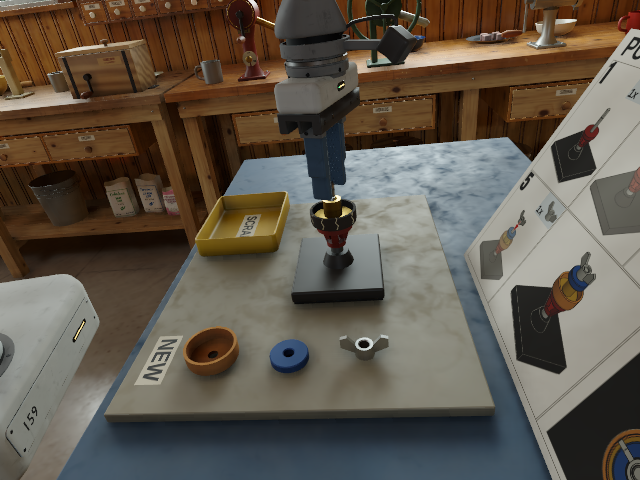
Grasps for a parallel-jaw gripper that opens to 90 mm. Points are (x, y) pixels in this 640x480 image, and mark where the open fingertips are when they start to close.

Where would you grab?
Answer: [[363, 336], [365, 364]]

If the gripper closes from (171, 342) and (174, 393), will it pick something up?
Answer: No

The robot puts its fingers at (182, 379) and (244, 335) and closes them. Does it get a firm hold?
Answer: Yes

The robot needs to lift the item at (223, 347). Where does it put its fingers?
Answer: [[176, 368], [248, 341]]

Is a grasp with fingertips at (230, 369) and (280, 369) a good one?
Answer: No

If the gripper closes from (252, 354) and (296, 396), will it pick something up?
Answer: No

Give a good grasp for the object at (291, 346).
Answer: [[260, 365], [318, 351]]

